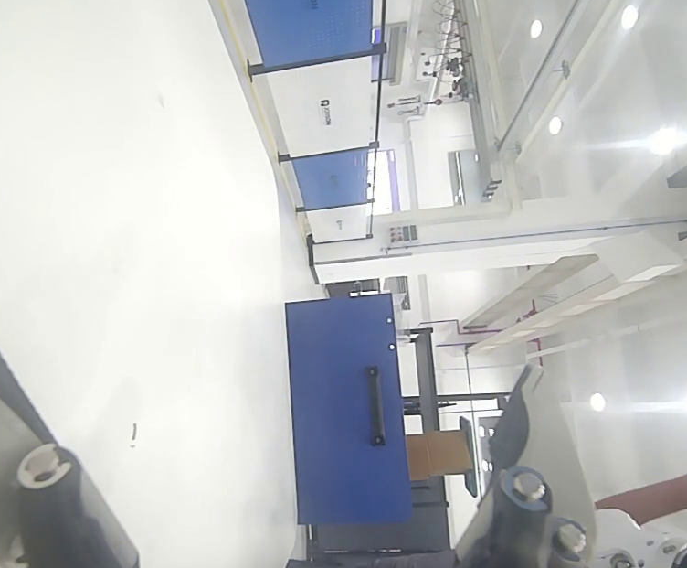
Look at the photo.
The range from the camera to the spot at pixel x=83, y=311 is 6.7 in.
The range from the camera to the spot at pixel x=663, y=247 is 216.5 in.
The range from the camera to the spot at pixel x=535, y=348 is 298.3 in.
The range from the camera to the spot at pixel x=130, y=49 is 9.8 in.
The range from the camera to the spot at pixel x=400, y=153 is 271.9 in.
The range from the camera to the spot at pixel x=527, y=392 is 4.3 in.
